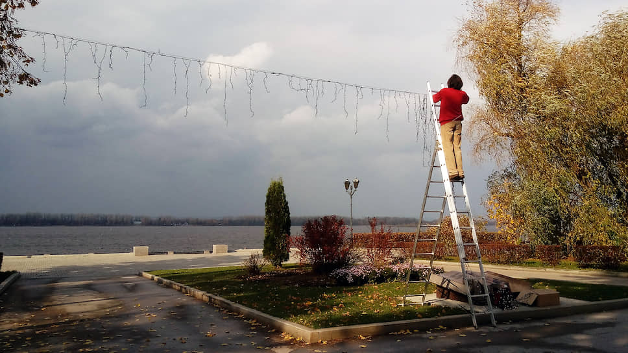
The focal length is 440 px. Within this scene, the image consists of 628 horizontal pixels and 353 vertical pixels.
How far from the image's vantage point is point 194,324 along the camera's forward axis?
30.3 feet

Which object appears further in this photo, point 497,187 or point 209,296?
point 497,187

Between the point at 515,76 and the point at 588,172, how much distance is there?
546cm

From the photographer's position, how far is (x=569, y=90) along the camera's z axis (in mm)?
17062

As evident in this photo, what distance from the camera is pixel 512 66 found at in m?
20.3

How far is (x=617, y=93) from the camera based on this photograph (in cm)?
1538

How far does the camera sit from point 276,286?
1437 cm

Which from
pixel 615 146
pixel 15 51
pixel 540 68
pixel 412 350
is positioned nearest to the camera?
pixel 412 350

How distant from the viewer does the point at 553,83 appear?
63.4ft

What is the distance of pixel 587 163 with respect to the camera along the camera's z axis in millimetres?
16719

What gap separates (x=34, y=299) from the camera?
12.9 m

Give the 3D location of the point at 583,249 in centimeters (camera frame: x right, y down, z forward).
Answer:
(1218, 330, 1995)

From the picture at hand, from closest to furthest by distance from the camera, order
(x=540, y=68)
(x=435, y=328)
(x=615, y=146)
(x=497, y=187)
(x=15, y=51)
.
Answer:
(x=435, y=328), (x=15, y=51), (x=615, y=146), (x=540, y=68), (x=497, y=187)

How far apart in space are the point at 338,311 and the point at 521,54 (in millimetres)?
16398

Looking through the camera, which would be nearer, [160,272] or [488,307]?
[488,307]

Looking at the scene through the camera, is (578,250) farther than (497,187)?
No

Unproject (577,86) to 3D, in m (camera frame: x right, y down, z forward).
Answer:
(9.78, -3.34, 16.42)

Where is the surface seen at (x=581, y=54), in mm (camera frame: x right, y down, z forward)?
(11592, -5297, 19125)

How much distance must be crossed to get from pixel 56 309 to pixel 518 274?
16.8m

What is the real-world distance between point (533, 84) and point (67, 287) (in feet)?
65.4

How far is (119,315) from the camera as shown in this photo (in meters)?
10.4

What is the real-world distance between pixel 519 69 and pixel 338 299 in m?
15.1

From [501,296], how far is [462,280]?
944 millimetres
